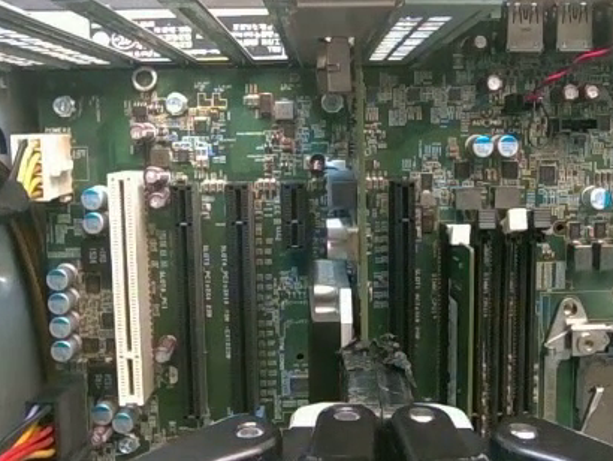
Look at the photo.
Prompt: Out of the surface at (208, 117) and the surface at (121, 11), which is closer in? Tell me briefly.
Response: I'd say the surface at (121, 11).

Prompt: Please determine how far apart the surface at (367, 102) and the surface at (121, 11) are. Round it. Tell me briefly.
Response: It's about 11cm.

Prompt: How far away from the viewer does the surface at (93, 81) sit? Round it. Tell me briefly.
Response: Roughly 22cm from the viewpoint.

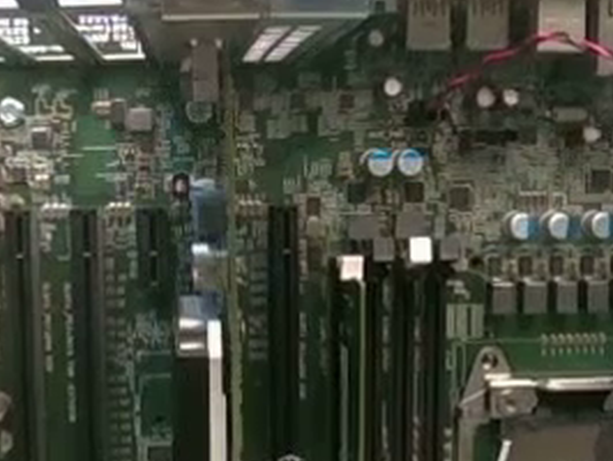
Prompt: Please determine how far apart the surface at (44, 243) and the surface at (540, 127) are. Round it. Tell me briefly.
Response: It's about 16cm.

Prompt: How far away from the viewer does the surface at (540, 127) sit? Round it. Tell me briefly.
Response: Roughly 30cm from the viewpoint.

